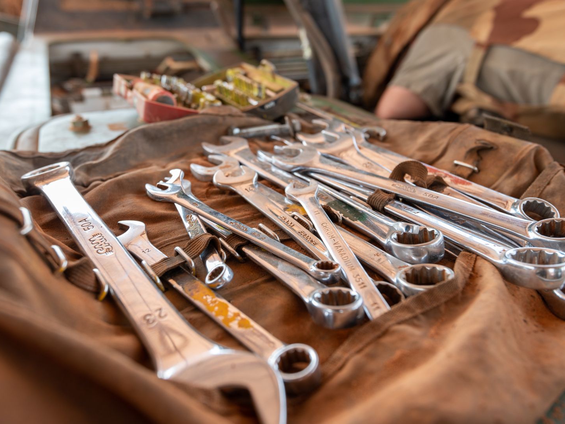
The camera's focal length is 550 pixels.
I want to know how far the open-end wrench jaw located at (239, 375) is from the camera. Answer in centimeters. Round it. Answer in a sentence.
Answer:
The distance from the camera to the open-end wrench jaw located at (239, 375) is 23cm.
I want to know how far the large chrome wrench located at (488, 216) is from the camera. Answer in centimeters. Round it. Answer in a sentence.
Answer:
The distance from the camera to the large chrome wrench located at (488, 216) is 34cm.
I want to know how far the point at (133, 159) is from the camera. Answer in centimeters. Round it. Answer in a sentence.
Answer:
The distance from the camera to the point at (133, 159) is 44cm.
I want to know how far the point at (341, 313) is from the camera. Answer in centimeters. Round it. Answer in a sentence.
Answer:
The distance from the camera to the point at (341, 313) is 27cm.
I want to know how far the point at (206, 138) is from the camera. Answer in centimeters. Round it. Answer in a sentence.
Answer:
The distance from the camera to the point at (206, 138) is 48cm.
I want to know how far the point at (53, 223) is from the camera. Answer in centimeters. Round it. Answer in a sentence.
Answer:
The distance from the camera to the point at (53, 223) is 35cm.
